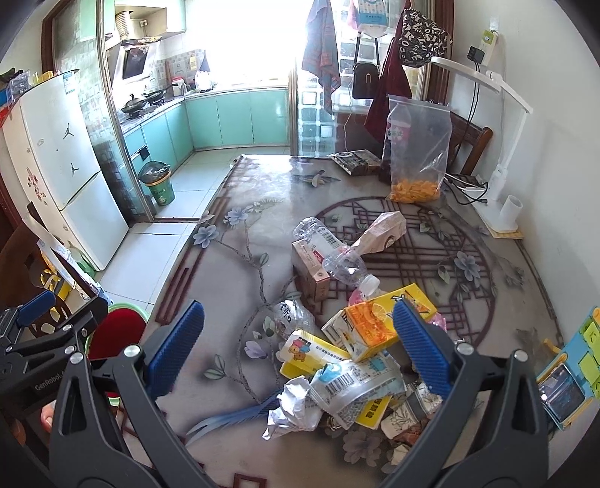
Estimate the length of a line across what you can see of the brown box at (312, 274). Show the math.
Physical size ≈ 10.3 cm
Edge pixels: (301, 240), (321, 301)
Size in pixels = √((321 − 301)² + (301 − 240)²) = 64 px
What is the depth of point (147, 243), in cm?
150.2
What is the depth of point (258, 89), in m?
2.149
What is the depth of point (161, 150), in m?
1.993
